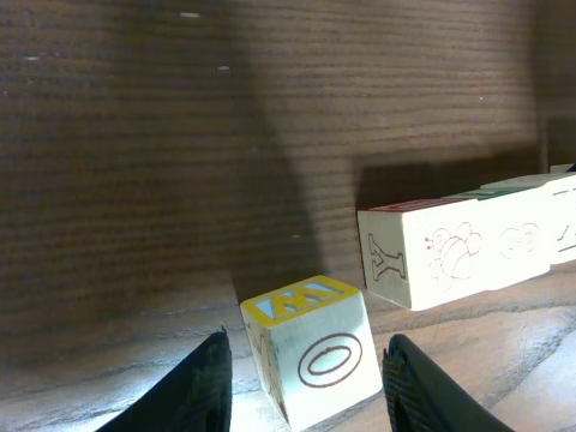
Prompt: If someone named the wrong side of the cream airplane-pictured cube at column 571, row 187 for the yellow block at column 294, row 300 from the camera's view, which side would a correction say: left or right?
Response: left

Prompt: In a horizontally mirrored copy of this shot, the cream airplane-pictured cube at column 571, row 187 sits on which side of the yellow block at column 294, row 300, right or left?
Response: left

